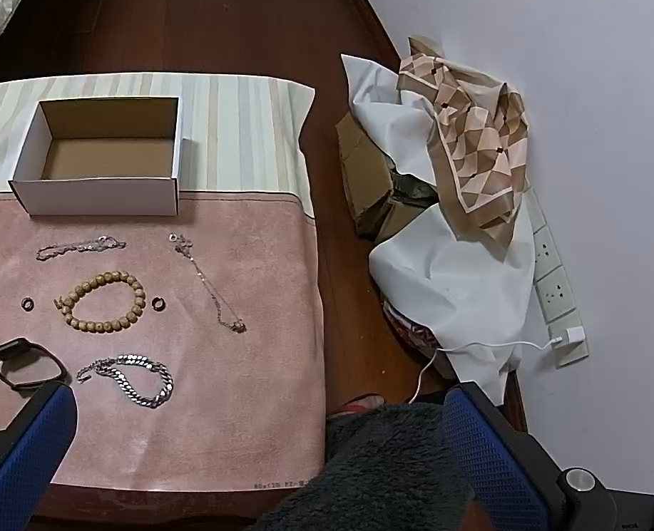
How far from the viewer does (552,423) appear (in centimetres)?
80.4

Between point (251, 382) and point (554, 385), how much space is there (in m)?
0.69

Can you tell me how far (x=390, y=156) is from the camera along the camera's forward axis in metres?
0.92

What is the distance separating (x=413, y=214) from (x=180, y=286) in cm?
59.2

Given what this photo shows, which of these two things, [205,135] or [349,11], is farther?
[349,11]

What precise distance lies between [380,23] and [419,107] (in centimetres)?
68.0

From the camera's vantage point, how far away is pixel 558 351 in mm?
798

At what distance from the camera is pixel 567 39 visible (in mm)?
672

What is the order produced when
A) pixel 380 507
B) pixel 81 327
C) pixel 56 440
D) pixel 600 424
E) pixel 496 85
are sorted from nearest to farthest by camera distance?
pixel 56 440
pixel 380 507
pixel 81 327
pixel 600 424
pixel 496 85

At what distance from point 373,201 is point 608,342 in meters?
0.56

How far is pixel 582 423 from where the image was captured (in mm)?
722

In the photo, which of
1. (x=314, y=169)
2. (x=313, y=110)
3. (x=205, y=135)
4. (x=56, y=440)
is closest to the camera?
(x=56, y=440)

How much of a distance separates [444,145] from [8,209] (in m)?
0.86

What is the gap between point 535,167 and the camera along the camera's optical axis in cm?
83.2

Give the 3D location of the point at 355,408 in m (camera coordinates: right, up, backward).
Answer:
(0.062, -0.283, -0.846)

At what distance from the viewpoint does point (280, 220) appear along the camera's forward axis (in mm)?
502

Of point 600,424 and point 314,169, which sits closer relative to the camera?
point 600,424

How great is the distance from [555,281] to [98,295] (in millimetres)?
799

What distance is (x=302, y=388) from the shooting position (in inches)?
16.79

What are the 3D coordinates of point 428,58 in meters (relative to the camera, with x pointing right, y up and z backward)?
(0.266, 0.508, -0.988)

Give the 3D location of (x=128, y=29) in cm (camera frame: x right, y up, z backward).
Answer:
(-64.3, 80.4, -121.6)

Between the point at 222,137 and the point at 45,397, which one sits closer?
the point at 45,397

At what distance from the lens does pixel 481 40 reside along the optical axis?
92.0 cm
